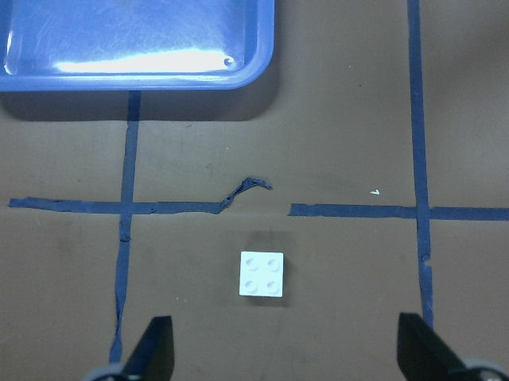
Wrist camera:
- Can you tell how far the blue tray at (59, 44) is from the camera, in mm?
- About 329 mm
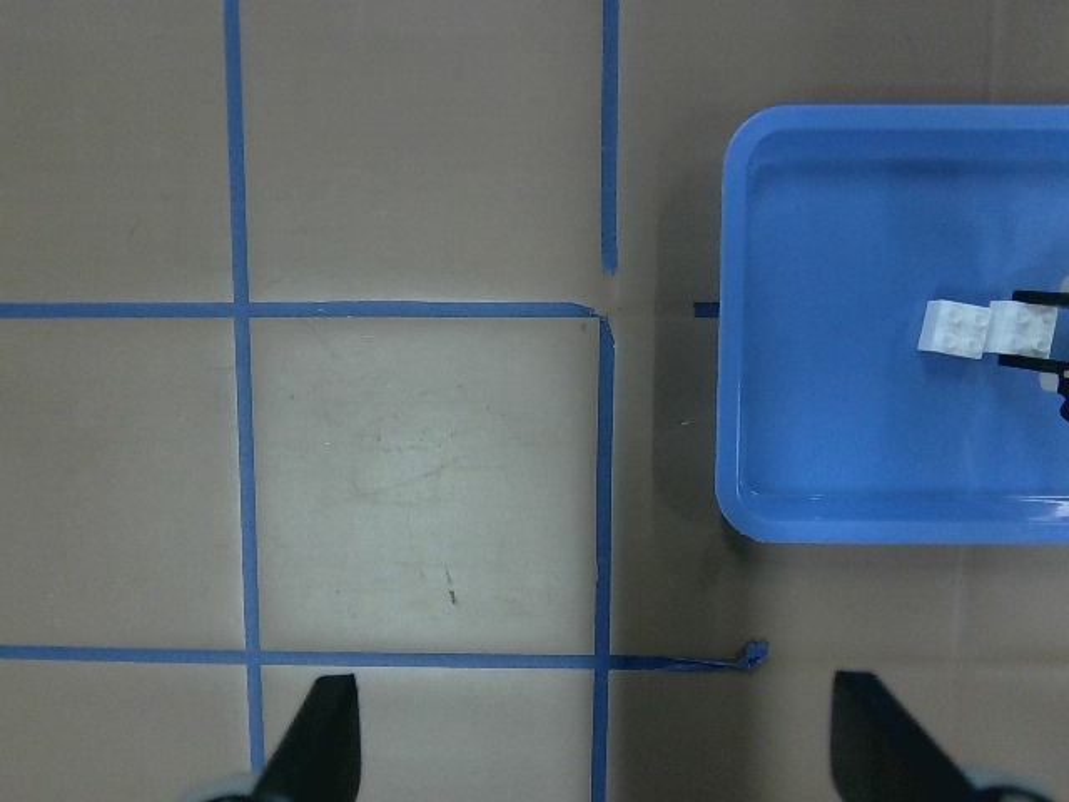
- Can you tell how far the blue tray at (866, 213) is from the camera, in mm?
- About 493 mm
